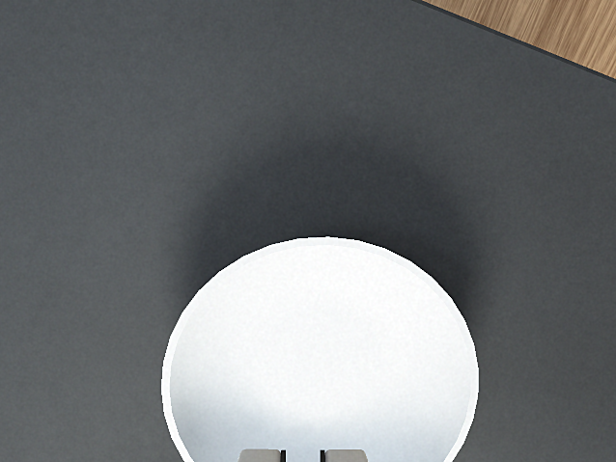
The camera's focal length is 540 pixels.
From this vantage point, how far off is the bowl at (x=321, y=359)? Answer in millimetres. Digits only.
232

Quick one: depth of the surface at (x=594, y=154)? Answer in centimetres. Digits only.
22.2

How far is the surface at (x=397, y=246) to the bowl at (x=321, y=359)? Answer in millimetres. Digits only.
58

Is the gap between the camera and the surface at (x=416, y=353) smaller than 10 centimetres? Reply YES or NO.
NO

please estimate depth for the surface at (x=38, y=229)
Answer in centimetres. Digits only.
22.1

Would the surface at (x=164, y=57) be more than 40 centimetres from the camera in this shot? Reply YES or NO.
NO

